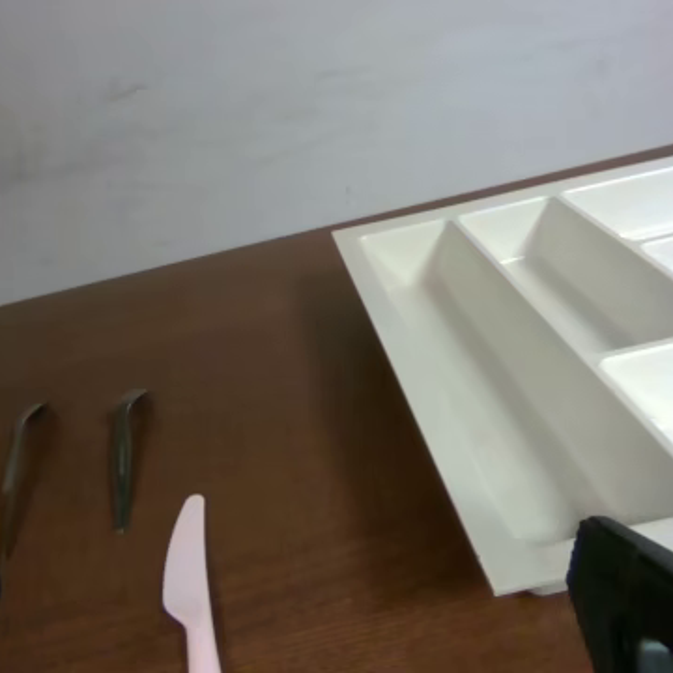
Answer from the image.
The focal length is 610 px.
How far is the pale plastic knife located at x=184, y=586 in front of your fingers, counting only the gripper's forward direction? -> In the gripper's forward direction, the gap from the tips to the pale plastic knife located at x=184, y=586 measures 13.8 cm.
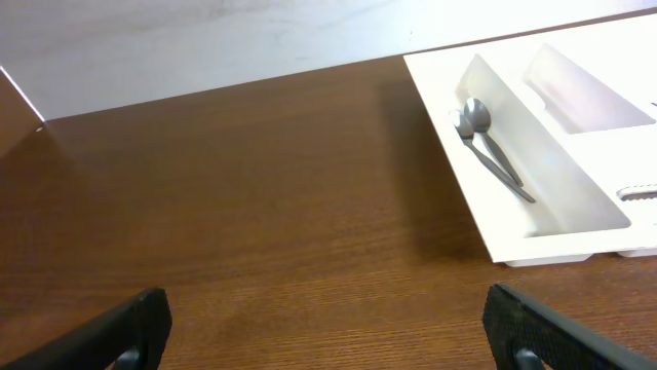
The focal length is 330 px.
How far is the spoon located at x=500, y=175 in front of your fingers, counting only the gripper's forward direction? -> In the gripper's forward direction, the gap from the tips to the spoon located at x=500, y=175 measures 22.2 cm.
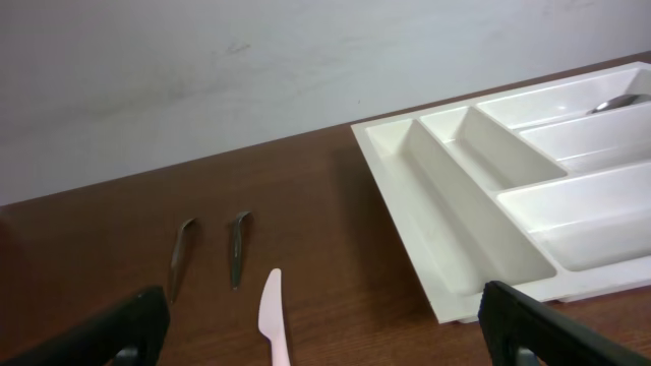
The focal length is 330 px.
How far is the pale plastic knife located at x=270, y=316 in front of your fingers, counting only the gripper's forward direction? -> In the gripper's forward direction, the gap from the tips to the pale plastic knife located at x=270, y=316 measures 13.9 cm.
